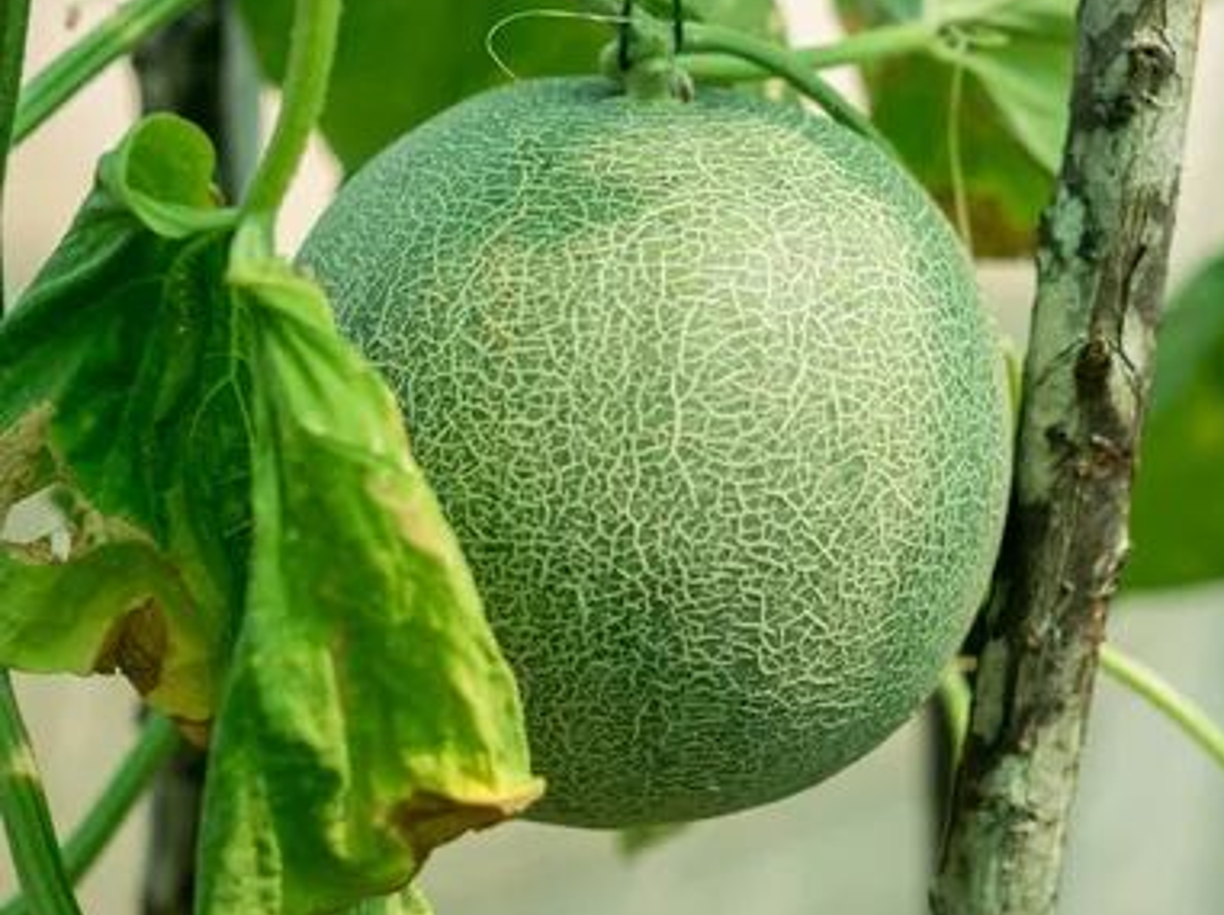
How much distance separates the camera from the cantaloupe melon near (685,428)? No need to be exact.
29 inches
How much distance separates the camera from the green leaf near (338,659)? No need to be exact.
27 inches
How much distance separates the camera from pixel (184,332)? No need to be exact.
30 inches
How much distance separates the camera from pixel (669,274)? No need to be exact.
30 inches
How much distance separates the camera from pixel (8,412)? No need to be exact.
29 inches
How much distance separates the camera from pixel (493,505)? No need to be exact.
29 inches
